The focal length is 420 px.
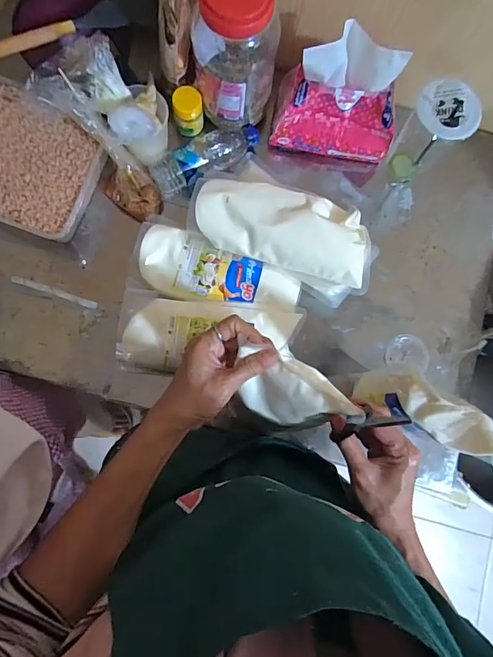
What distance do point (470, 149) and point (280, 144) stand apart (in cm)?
31.3

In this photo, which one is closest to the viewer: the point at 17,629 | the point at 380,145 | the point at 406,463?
the point at 17,629

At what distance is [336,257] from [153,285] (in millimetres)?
262

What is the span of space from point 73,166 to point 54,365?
28.5 cm

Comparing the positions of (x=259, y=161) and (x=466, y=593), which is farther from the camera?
(x=466, y=593)

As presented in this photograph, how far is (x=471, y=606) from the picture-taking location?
4.184 ft

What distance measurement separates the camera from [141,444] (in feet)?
1.226

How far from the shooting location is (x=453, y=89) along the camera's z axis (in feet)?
1.854

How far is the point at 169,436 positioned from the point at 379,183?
549 mm

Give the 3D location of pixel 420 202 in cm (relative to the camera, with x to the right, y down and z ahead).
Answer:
(28.7, -20.8, 69.7)

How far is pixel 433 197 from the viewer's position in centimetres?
69.5

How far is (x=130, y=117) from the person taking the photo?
543mm

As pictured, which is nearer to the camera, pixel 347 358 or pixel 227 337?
pixel 227 337

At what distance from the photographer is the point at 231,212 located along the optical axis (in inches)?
22.71

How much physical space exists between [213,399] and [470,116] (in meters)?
0.507

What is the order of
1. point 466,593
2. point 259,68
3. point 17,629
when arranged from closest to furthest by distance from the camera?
point 17,629
point 259,68
point 466,593

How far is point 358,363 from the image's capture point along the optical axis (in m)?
0.654

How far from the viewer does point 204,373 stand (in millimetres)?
388

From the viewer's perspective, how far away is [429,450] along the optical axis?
0.635 meters

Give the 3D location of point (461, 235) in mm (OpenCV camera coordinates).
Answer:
(348, -150, 684)

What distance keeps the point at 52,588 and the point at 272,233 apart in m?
0.455

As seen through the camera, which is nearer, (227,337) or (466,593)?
(227,337)

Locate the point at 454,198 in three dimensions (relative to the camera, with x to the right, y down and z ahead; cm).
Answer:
(34.4, -21.5, 69.8)
